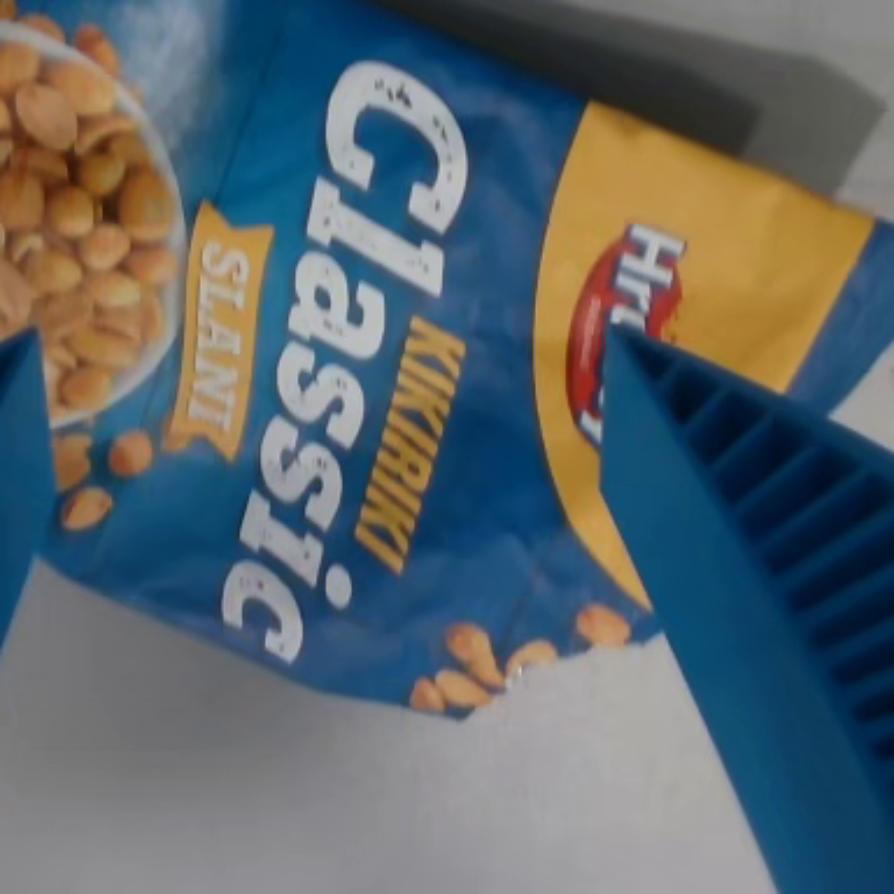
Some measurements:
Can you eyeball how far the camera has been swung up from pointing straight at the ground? approx. 27 degrees
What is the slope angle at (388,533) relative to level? approx. 20 degrees
